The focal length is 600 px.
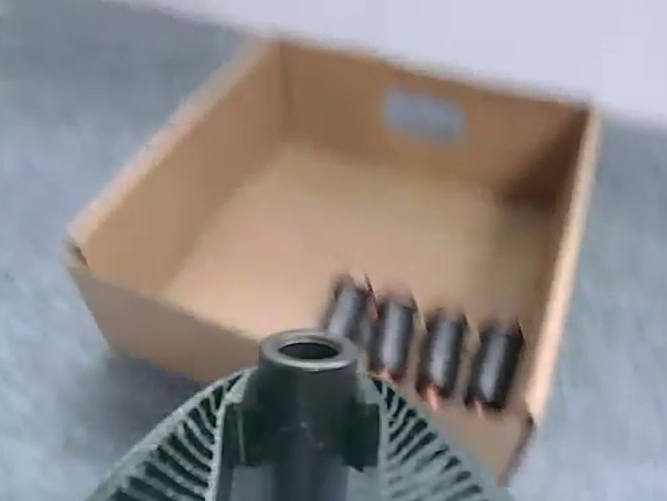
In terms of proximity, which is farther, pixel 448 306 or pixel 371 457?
pixel 448 306

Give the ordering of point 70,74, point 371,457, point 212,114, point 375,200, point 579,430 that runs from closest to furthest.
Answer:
point 371,457, point 579,430, point 212,114, point 375,200, point 70,74

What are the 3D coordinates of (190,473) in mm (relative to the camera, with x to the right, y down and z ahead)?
(-22, 34, 93)

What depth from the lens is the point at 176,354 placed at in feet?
0.864

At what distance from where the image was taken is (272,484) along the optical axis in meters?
0.115

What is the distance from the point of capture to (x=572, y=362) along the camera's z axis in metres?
0.274

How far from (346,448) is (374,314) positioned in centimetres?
16.8

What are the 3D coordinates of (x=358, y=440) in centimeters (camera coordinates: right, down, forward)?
(0.5, 3.6, 11.4)

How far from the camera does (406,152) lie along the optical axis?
0.374m

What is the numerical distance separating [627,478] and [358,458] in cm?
17.6

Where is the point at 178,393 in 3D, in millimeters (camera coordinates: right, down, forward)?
(-67, 62, 268)

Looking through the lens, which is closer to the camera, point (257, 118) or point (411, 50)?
point (257, 118)

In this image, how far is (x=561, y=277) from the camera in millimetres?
215

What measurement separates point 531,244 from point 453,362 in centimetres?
10.1

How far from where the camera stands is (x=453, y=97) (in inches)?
13.41

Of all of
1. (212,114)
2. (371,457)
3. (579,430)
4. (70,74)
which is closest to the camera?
(371,457)

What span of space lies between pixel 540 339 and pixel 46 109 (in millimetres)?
350

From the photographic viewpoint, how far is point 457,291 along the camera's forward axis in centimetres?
30.1

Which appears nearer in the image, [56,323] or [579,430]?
[579,430]

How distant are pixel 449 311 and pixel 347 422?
6.67 inches

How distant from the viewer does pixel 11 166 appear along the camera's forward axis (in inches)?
14.63

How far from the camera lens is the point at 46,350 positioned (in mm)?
285

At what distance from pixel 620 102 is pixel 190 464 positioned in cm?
42.6
